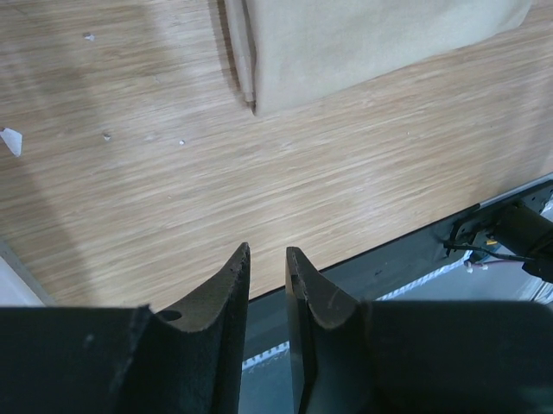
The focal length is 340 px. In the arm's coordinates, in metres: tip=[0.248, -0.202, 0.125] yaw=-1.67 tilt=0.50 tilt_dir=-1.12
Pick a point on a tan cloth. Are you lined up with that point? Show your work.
Tan cloth: pixel (302, 51)
Where the gripper would land: (200, 146)
Offset right in the picture ≈ 0.062 m
Offset up in the picture ≈ 0.060 m
Picture right, in the arm's axes = (cos(yaw), sin(yaw)) = (cos(-1.67), sin(-1.67)) = (-0.099, -0.995)
Picture up, in the arm's axes = (-sin(yaw), cos(yaw)) = (0.995, -0.099)
Move = offset right · picture right + offset up · picture up = 0.062 · (-0.099, -0.995) + 0.060 · (0.995, -0.099) = (0.054, -0.068) m
Target = tip + move = (0.248, -0.202) + (0.054, -0.068) = (0.302, -0.270) m
Length of the move = √(0.054² + (-0.068)²) = 0.087 m
Lined up (within 0.02 m)? 0.087 ≥ 0.02, so no
